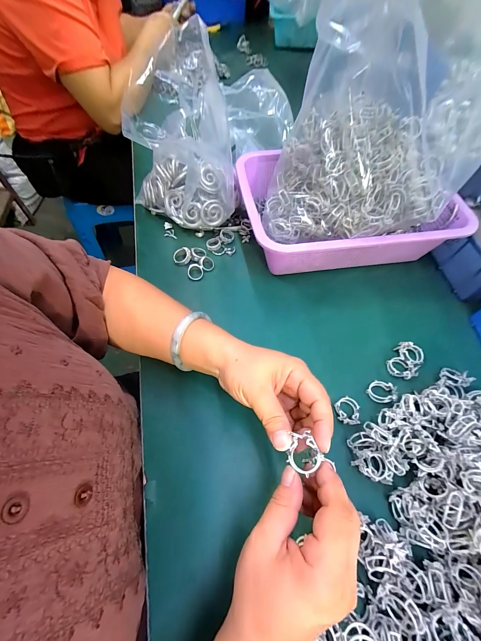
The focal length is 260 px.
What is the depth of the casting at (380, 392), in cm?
30.9
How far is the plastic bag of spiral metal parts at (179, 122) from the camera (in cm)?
36.9
